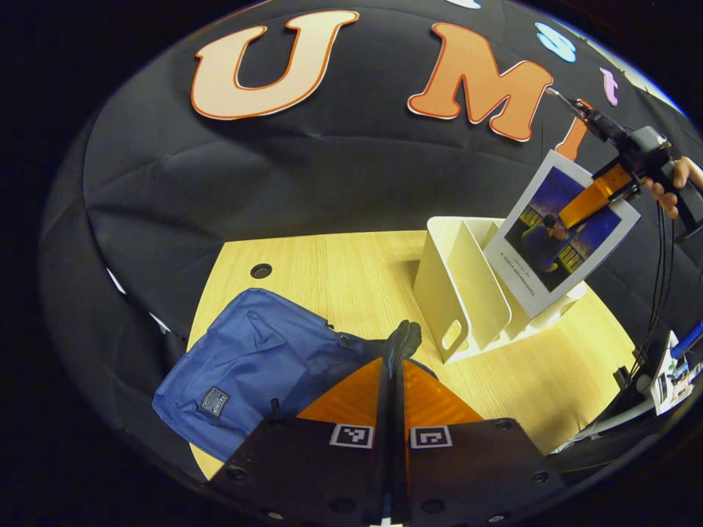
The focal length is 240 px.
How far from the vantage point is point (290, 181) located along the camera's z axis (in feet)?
1.536

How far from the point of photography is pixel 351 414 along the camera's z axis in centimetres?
7.9

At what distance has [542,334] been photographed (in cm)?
39.7

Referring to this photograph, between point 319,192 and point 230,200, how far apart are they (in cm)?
21.4

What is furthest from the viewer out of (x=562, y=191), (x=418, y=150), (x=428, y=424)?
(x=418, y=150)

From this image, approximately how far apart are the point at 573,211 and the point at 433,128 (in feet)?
1.116

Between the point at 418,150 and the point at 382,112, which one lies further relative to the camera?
the point at 418,150

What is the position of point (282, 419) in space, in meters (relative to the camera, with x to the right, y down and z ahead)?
(-0.030, 0.067, 0.068)

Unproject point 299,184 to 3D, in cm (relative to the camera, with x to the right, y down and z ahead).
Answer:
(-11.9, -19.6, 48.0)

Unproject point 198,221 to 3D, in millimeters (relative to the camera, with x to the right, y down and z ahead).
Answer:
(-391, -118, 487)

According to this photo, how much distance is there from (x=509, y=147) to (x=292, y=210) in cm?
59.1

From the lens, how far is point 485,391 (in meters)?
0.314

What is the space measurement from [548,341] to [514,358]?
133 millimetres

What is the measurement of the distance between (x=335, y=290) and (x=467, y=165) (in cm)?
47.0

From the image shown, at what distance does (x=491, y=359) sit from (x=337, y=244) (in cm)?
48.6

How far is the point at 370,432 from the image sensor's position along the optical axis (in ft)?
0.202

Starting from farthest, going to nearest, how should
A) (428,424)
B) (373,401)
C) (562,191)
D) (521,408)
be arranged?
(521,408) → (562,191) → (373,401) → (428,424)

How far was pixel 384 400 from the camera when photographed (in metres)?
0.089

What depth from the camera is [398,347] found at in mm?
142

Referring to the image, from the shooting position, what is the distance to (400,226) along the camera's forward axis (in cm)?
63.3

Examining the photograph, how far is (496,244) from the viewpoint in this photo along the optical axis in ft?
1.200

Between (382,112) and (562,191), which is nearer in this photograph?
(562,191)

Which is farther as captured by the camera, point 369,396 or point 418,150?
point 418,150
